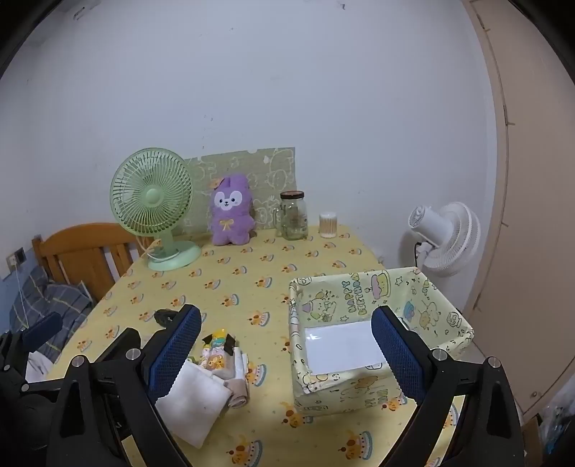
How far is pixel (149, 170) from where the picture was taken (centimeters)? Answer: Its depth is about 41.3 centimeters.
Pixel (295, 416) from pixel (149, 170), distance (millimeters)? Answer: About 532 millimeters apart.
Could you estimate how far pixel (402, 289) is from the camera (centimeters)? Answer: Around 29.9 centimeters.
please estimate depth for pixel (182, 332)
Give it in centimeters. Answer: The camera is 8.6 centimeters from pixel (182, 332).
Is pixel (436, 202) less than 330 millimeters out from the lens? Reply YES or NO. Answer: NO
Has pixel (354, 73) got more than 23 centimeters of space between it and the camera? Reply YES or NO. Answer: YES
